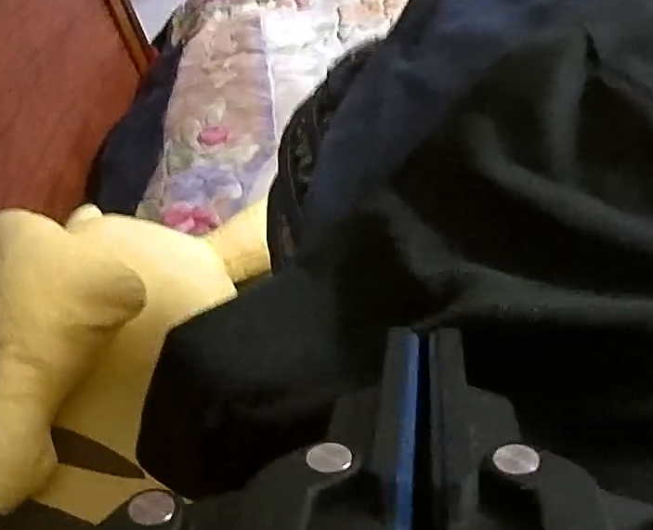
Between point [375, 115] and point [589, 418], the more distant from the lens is point [375, 115].
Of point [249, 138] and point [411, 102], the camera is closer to point [411, 102].
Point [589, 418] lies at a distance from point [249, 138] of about 63 cm.
